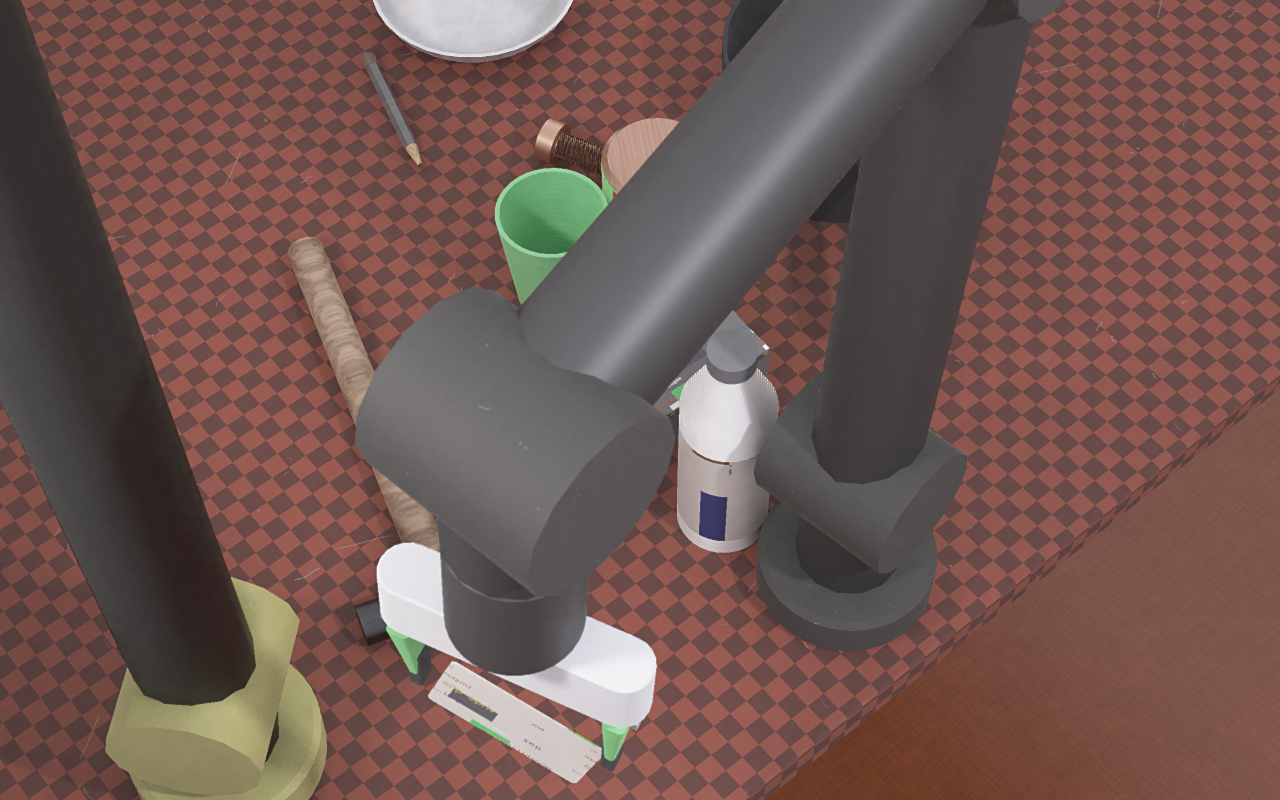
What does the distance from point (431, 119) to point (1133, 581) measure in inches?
41.47

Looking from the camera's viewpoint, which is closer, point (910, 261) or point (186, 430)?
point (910, 261)

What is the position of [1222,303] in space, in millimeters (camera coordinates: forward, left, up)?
(1508, -403, 67)

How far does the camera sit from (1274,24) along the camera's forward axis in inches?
65.04

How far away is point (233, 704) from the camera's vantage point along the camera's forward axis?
1198 millimetres

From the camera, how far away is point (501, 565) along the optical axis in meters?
0.84

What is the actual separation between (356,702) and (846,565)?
0.31 meters

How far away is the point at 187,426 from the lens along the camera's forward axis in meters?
1.45

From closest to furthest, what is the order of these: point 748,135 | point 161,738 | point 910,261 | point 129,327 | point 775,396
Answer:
point 748,135
point 129,327
point 910,261
point 161,738
point 775,396

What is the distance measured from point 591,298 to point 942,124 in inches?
9.48

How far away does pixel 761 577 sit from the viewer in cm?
136.4

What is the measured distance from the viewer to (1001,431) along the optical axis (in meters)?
1.45

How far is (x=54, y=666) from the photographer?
1.36m

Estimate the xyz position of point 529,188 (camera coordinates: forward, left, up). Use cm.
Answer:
(146.6, 7.4, 14.2)

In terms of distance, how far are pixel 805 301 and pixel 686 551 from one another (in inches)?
8.49

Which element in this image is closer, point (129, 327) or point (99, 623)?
point (129, 327)

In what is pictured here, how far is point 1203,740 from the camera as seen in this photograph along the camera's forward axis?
2.21 metres
